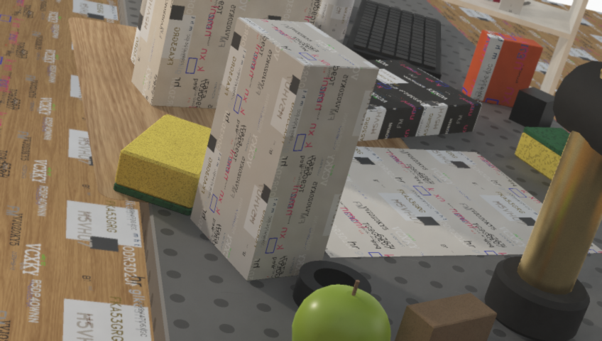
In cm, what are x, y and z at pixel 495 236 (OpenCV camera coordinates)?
(17.5, 5.9, 88.6)

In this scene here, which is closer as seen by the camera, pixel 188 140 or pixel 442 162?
pixel 188 140

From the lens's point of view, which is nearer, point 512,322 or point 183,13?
point 512,322

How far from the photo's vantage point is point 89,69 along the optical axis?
1008mm

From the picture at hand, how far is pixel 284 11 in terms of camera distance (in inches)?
38.62

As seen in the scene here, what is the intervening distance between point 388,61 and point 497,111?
161 millimetres

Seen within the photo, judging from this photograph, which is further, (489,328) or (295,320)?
(489,328)

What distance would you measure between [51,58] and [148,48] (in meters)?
2.07

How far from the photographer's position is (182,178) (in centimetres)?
76.0

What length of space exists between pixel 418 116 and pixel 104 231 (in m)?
1.17

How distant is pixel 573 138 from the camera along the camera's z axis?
2.292 ft

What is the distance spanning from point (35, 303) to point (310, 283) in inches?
47.87

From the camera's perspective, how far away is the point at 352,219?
84.2 centimetres

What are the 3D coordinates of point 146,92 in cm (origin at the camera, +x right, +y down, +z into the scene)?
(-15.2, -7.6, 97.1)

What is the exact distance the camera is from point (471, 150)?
107.9 centimetres

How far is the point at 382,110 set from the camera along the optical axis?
102.0 centimetres

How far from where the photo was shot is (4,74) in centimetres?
273.8
